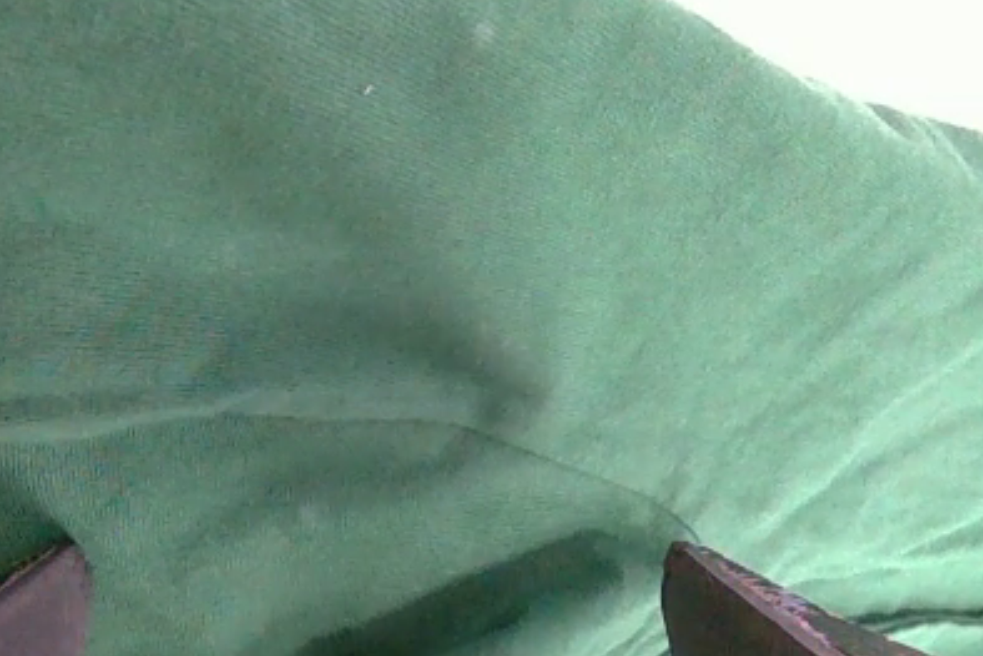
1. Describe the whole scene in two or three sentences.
A close-up view shows wrinkled green fabric with soft folds and shadows filling most of the frame. Dark gripper fingers poke in at the lower left and lower right, and a bright white area shows in the top right corner.
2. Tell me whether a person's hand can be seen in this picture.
No, there isn't one.
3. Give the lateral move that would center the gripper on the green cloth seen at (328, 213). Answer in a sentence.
The left-right offset of the green cloth seen at (328, 213) with respect to the end effector is 0.3 centimetres to the left.
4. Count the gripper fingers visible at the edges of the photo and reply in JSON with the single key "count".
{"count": 2}
